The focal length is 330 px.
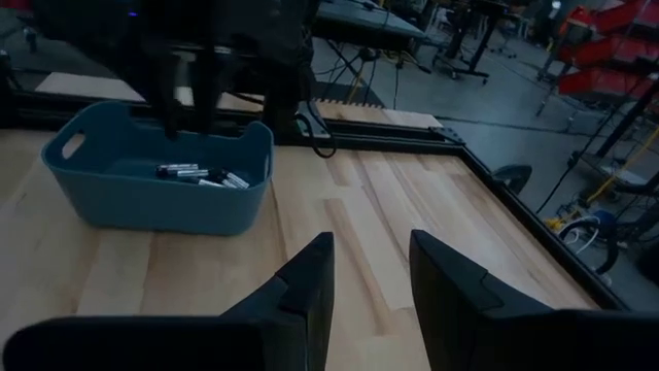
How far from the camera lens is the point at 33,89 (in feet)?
1.56

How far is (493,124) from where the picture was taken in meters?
3.24

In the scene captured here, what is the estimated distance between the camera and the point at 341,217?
44.2 centimetres

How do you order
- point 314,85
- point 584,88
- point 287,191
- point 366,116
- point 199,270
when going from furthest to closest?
point 584,88
point 366,116
point 314,85
point 287,191
point 199,270

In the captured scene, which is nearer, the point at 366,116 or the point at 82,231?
the point at 82,231

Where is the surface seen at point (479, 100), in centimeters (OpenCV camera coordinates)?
(161.8, -95.0, 368.7)

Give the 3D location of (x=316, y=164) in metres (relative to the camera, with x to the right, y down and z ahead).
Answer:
(-0.024, -0.035, 0.526)

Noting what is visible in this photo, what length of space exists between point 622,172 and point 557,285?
2.94 metres

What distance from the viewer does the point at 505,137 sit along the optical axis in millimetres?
3046

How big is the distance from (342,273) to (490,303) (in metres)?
0.32

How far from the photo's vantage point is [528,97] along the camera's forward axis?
167.05 inches

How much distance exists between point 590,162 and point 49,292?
11.219 ft

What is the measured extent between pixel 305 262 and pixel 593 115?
4718mm

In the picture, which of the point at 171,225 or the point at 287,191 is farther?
the point at 287,191

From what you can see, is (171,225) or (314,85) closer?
(171,225)

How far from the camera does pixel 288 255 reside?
37.1cm

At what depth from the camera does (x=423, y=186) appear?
0.55 meters

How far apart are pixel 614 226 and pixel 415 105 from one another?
173.3 centimetres

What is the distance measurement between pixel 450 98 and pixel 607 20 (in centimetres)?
154.0

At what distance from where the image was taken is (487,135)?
9.815 feet

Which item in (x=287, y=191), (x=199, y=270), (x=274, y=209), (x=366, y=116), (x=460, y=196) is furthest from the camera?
(x=366, y=116)

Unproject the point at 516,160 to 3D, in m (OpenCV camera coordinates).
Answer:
(1.492, -0.216, 2.712)

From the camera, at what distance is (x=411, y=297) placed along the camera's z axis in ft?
1.20
